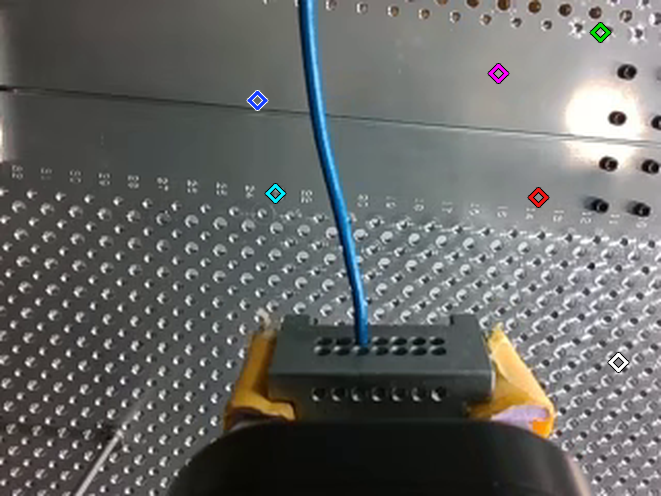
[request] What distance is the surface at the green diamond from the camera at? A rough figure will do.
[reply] Approx. 400 millimeters
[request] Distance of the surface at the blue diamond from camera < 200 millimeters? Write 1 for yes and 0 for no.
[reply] 0
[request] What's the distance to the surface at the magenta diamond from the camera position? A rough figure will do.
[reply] Approx. 410 millimeters
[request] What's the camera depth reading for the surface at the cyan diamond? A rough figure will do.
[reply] Approx. 441 millimeters
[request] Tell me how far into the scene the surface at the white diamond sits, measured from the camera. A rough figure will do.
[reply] Approx. 464 millimeters
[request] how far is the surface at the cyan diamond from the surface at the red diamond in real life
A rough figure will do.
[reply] Approx. 185 millimeters
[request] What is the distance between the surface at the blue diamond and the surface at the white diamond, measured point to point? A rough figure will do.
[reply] Approx. 330 millimeters
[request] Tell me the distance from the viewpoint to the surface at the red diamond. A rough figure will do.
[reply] Approx. 432 millimeters
